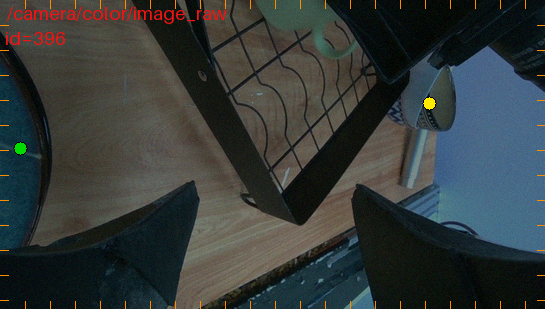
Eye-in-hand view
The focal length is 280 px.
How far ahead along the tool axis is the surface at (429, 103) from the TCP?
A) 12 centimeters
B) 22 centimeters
B

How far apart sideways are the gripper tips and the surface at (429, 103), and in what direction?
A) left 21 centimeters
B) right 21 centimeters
B

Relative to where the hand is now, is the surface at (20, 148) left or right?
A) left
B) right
A

